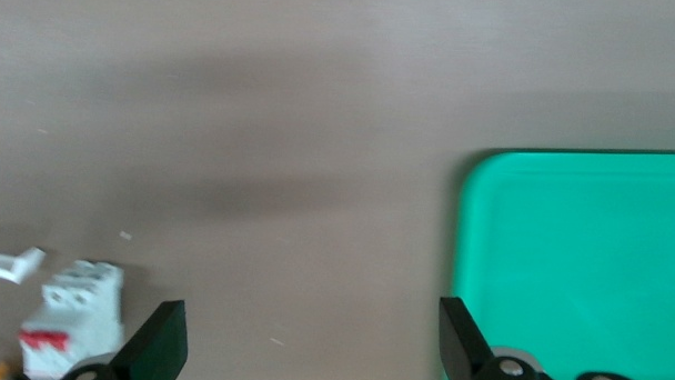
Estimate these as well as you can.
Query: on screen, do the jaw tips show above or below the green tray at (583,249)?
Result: below
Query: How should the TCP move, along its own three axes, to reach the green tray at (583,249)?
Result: 21.8 centimetres to the right, 4.7 centimetres down, 19.1 centimetres forward
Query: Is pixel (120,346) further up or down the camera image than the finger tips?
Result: down
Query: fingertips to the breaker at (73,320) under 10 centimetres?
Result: no
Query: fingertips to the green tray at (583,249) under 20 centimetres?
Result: no
